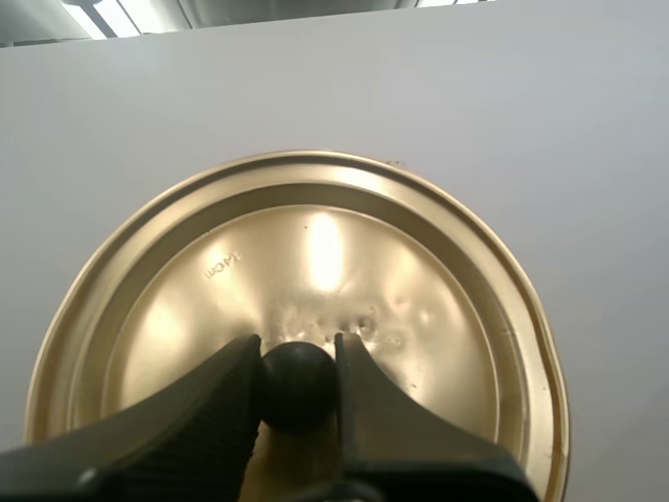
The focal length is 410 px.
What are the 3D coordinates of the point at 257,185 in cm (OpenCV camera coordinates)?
(-3.1, -2.4, 15.1)

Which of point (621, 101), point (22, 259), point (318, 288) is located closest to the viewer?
point (318, 288)

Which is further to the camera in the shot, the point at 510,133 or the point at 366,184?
the point at 510,133

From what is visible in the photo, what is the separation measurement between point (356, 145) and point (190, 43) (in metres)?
0.21

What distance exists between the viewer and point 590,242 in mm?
420

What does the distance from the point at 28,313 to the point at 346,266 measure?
1.277ft

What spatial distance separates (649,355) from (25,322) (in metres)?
0.63

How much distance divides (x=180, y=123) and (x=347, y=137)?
17.1 centimetres

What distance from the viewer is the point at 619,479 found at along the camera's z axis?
0.42m

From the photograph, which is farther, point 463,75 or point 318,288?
point 463,75

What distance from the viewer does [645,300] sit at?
420 mm

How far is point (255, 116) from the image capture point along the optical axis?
418mm

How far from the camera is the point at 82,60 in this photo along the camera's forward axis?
0.41 metres

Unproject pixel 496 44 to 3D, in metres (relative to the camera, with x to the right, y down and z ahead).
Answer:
(0.171, -0.229, 0.448)

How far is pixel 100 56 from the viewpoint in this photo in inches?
16.42

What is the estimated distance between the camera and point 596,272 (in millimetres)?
418

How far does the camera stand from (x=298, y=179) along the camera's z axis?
151 mm

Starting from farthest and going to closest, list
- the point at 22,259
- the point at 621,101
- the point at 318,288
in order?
the point at 621,101 > the point at 22,259 > the point at 318,288

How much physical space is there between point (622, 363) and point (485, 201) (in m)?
0.22

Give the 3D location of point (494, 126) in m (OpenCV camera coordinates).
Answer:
(0.163, -0.132, 0.432)

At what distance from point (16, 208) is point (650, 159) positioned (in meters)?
0.66

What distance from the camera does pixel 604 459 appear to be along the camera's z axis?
41.7cm

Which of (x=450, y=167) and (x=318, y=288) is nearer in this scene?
(x=318, y=288)
